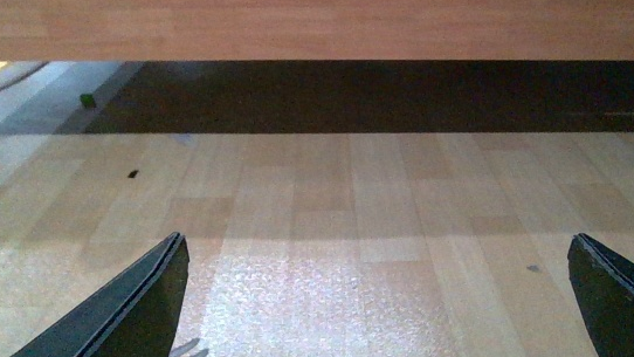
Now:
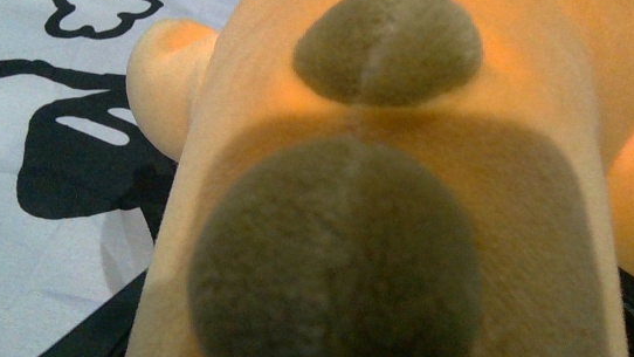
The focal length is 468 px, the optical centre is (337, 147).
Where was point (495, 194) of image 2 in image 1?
out of view
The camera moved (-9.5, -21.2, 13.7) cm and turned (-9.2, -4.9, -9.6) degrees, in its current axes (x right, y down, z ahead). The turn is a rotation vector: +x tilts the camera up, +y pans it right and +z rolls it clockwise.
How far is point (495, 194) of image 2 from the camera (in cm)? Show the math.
Match in image 1: out of view, so can't triangulate
Estimated depth ≈ 6.1 cm
